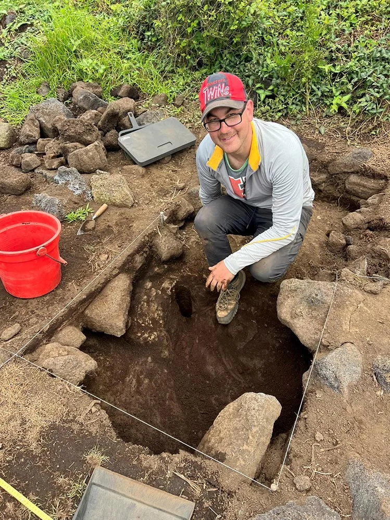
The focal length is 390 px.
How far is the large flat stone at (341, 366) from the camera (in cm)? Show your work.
Edges: (355, 347), (325, 384)
Actual size ≈ 25.4 cm
Size in pixels = √((355 − 325)² + (384 − 347)²) = 48 px
Distance = focal length × actual size ÷ size in pixels = 390 × 25.4 ÷ 48 = 206.4 cm
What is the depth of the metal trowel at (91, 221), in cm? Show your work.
Edges: (107, 205), (77, 235)
Actual size ≈ 34.4 cm
Size in pixels = √((107 − 77)² + (235 − 205)²) = 42 px
Distance = focal length × actual size ÷ size in pixels = 390 × 34.4 ÷ 42 = 319.4 cm
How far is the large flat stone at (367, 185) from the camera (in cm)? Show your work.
Edges: (345, 180), (384, 189)
Actual size ≈ 35.5 cm
Size in pixels = √((384 − 345)² + (189 − 180)²) = 40 px
Distance = focal length × actual size ÷ size in pixels = 390 × 35.5 ÷ 40 = 346.1 cm
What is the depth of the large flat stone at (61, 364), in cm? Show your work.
Edges: (38, 349), (92, 374)
Actual size ≈ 34.6 cm
Size in pixels = √((92 − 38)² + (374 − 349)²) = 60 px
Distance = focal length × actual size ÷ size in pixels = 390 × 34.6 ÷ 60 = 224.9 cm
